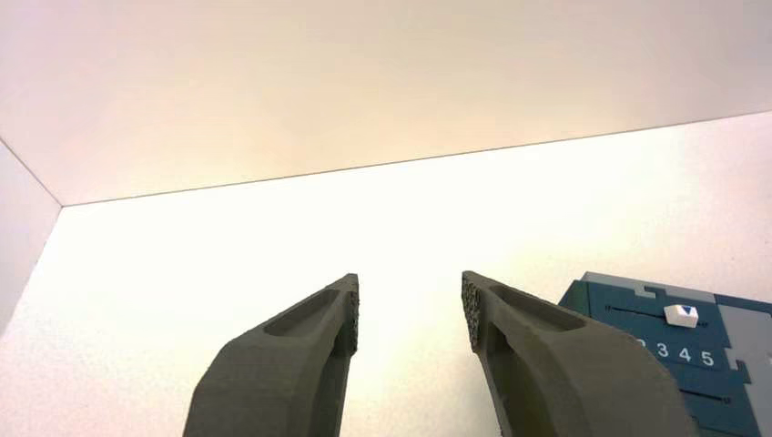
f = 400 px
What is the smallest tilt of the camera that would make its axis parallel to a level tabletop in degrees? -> Approx. 51 degrees.
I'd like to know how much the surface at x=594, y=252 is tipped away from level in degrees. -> Approx. 0 degrees.
